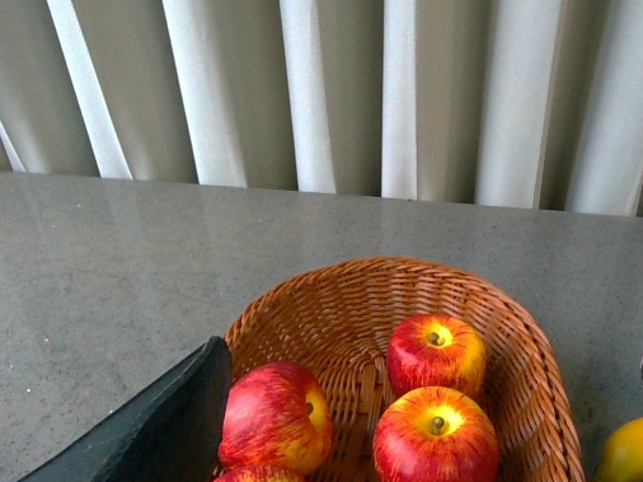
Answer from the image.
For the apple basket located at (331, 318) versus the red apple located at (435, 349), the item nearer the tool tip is the red apple.
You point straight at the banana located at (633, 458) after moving 15 cm right and 21 cm down.
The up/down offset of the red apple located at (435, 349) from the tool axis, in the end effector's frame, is 15 cm down.
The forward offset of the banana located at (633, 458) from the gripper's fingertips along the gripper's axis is 14 cm.
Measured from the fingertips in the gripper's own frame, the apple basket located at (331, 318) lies 5 cm left, 20 cm down and 27 cm forward.
